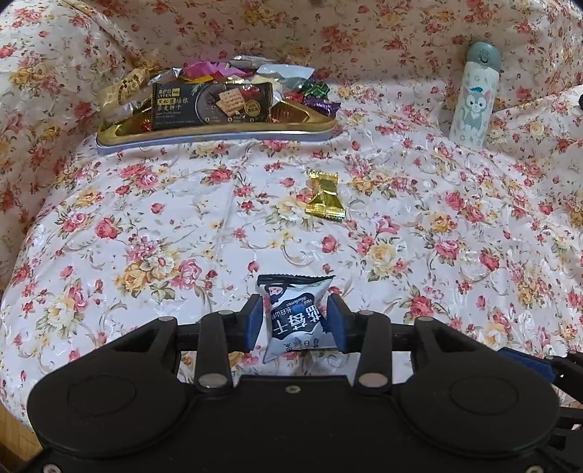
Given point <93, 166> and point <330, 18>, return the one farther from the camera.
A. point <93, 166> B. point <330, 18>
B
depth from camera for point <219, 454>
A. 125 mm B. 38 mm C. 69 mm
B
Depth reading at point <241, 364>?
A. 44 mm B. 105 mm C. 163 mm D. 68 mm
C
In terms of distance from the camera, by what margin does point <421, 153> exceed point <265, 173>?
A. 178 mm B. 96 mm C. 52 mm
C
Point <106, 92> — depth?
A. 1713 mm B. 253 mm C. 905 mm D. 478 mm
B
Straight-line distance, point <265, 173> to point <421, 153>?
A. 101 mm B. 211 mm C. 49 mm D. 23 mm
B
Find the real distance, not the image one, between point <241, 364> and point <93, 166>.
A. 62 mm B. 133 mm C. 284 mm D. 29 mm
C
